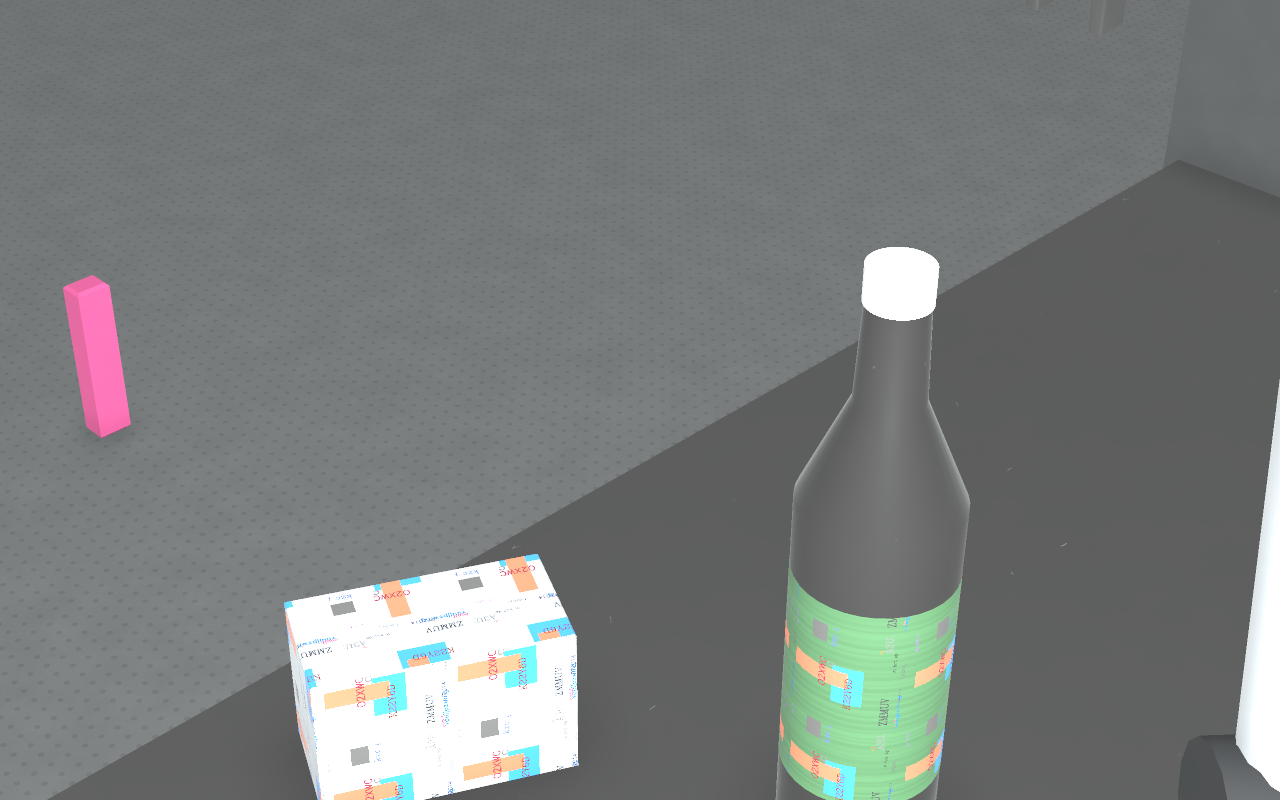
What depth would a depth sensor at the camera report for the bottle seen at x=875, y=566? Maybe 86.1cm.
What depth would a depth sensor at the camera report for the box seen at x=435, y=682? Maybe 95.7cm.
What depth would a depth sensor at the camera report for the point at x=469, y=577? Maybe 100.5cm.
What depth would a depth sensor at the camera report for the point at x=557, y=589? Maybe 113.2cm.
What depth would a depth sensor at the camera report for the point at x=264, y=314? Maybe 285.3cm.
